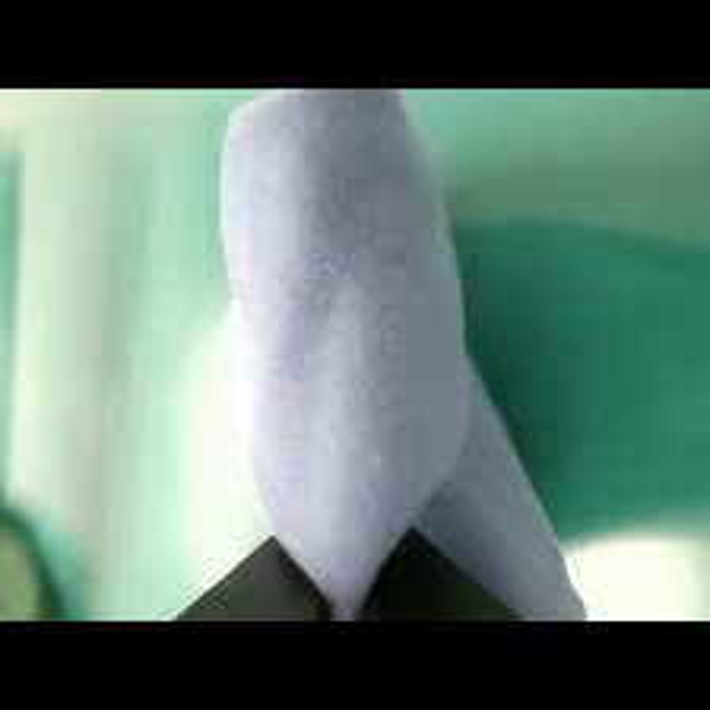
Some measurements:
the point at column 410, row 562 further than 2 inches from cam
yes

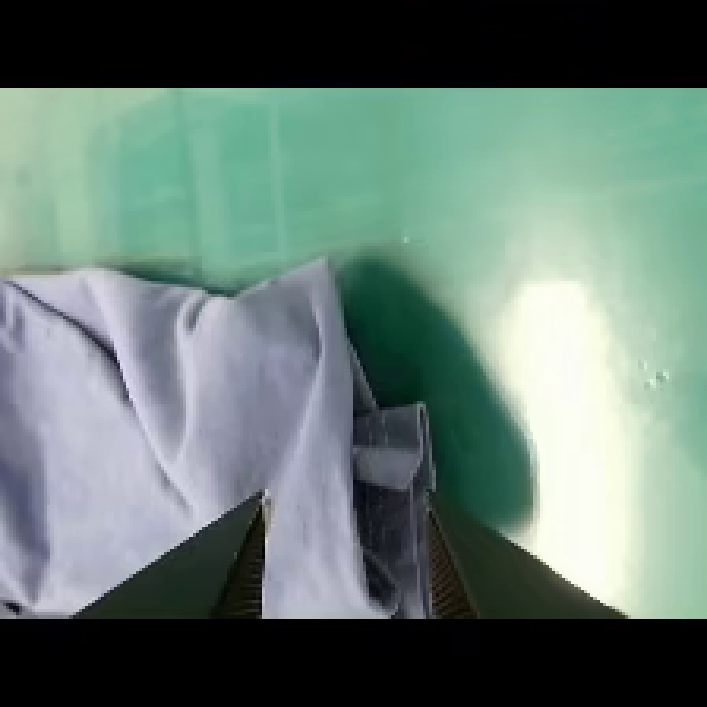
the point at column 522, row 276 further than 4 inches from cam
yes

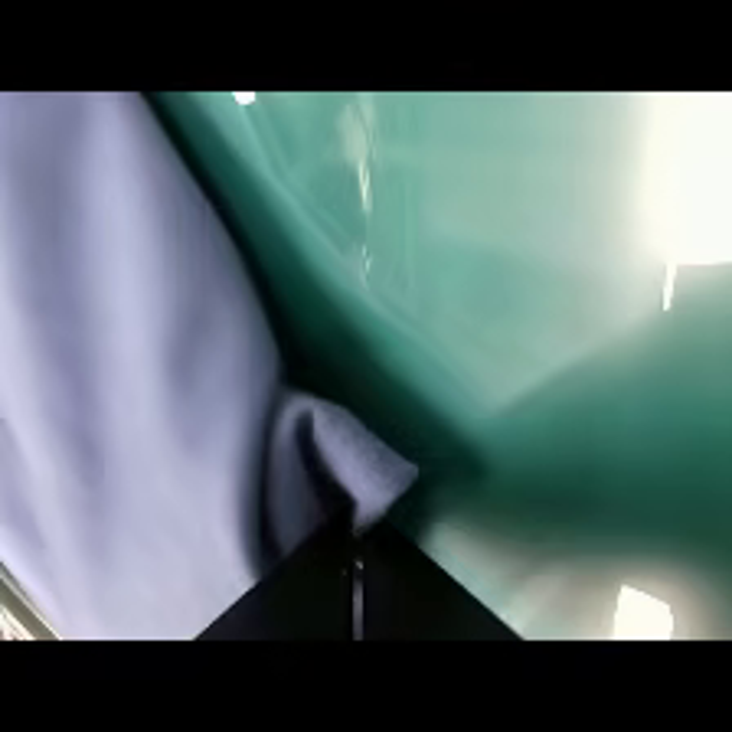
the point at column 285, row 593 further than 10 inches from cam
no

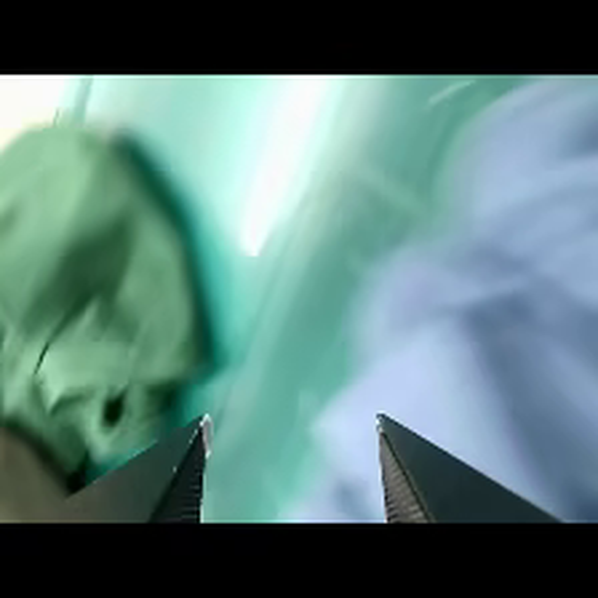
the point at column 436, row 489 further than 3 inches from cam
yes

